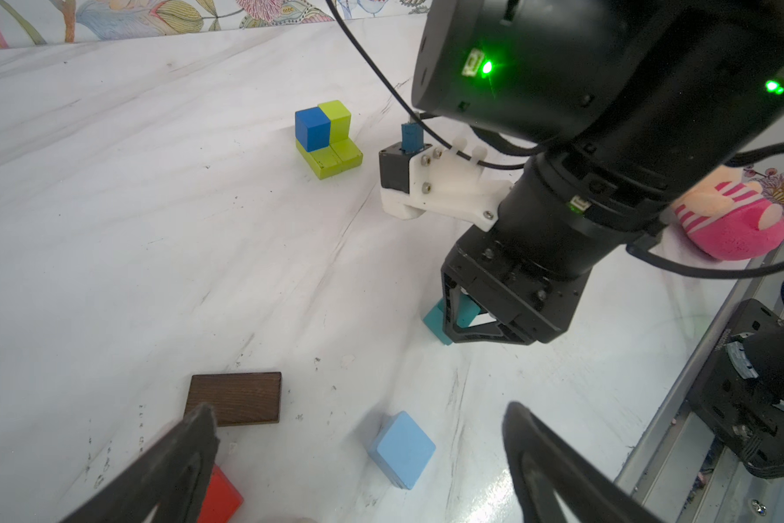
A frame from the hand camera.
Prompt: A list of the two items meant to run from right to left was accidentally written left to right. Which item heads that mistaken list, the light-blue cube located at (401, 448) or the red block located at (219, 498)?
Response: the red block

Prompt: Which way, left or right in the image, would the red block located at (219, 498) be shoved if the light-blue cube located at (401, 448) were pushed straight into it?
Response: left

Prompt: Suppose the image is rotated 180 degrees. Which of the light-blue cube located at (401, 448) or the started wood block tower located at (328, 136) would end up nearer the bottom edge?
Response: the started wood block tower

